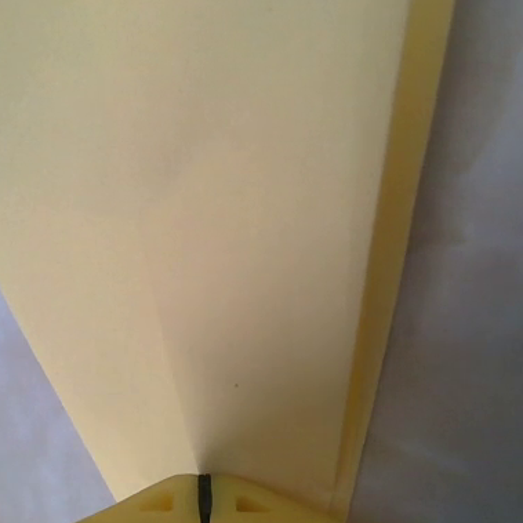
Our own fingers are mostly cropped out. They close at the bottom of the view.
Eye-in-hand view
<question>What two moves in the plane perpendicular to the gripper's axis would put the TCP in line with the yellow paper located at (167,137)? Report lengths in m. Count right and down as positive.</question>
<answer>-0.006, -0.059</answer>
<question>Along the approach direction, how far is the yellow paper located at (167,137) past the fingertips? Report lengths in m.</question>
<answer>0.016</answer>
